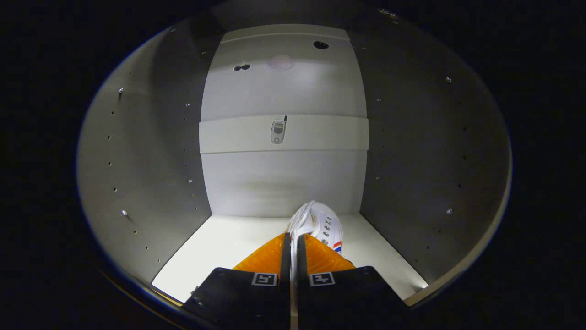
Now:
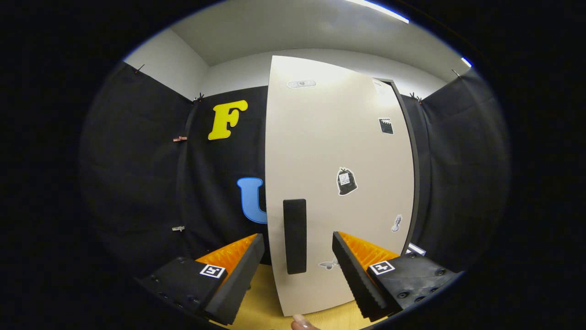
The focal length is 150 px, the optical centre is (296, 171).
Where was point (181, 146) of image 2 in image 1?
out of view
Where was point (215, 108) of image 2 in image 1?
out of view
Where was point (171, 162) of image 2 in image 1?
out of view
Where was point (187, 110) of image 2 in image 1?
out of view
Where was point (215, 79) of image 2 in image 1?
out of view
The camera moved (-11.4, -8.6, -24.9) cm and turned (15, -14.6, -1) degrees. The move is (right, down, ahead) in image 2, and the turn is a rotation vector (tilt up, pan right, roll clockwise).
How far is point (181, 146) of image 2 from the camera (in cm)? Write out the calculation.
Match in image 1: out of view, so can't triangulate
Estimated depth ≈ 63.6 cm
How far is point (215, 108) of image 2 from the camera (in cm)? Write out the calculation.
Match in image 1: out of view, so can't triangulate
Estimated depth ≈ 67.2 cm
